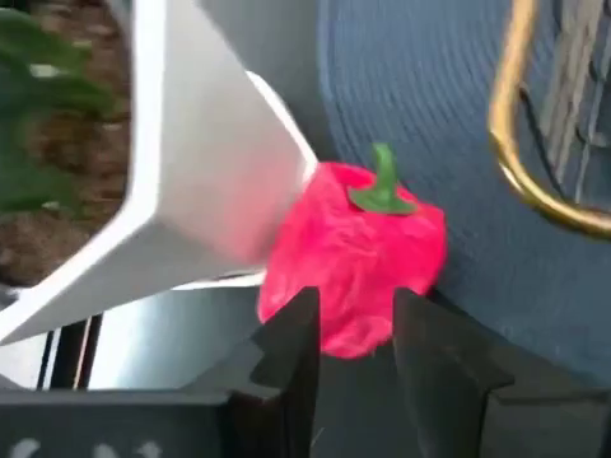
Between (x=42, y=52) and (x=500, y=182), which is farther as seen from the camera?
(x=500, y=182)

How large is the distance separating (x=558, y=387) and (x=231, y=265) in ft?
0.474

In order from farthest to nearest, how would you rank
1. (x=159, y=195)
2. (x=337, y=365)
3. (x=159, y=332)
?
(x=159, y=332) > (x=337, y=365) > (x=159, y=195)

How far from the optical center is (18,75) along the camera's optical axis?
4.63 inches

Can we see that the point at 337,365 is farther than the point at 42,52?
Yes

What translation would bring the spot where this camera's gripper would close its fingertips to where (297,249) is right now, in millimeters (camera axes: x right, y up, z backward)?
(-17, 12, -57)

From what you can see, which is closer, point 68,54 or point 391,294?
point 68,54

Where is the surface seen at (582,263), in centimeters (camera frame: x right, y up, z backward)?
(12.1, -1.5, -17.5)

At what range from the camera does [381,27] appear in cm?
22.4

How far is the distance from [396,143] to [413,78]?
0.035m

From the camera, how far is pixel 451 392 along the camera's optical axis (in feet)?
0.226

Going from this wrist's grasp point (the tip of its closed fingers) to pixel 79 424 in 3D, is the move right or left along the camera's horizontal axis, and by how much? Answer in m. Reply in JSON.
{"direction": "left", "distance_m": 0.033}

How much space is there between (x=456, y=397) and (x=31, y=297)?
0.121 meters

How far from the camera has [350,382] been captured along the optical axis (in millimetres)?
216

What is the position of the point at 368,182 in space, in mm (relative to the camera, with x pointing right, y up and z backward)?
(26, 19, -169)

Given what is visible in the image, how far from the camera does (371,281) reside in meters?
0.157

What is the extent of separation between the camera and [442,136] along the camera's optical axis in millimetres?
206

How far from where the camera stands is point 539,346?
7.04 inches

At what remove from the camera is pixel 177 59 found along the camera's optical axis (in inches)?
4.77

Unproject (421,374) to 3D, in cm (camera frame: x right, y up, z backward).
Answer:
(2.4, -2.9, -8.2)

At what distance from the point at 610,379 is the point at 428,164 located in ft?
0.404

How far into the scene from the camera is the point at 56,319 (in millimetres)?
136

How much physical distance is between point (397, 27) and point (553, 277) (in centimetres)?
15.0

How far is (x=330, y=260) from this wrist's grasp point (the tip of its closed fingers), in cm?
4.7

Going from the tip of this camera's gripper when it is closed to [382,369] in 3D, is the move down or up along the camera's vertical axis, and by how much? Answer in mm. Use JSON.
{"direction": "down", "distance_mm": 52}

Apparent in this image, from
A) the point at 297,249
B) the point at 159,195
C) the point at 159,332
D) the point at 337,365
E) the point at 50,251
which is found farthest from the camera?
the point at 159,332

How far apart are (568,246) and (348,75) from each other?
5.57 inches
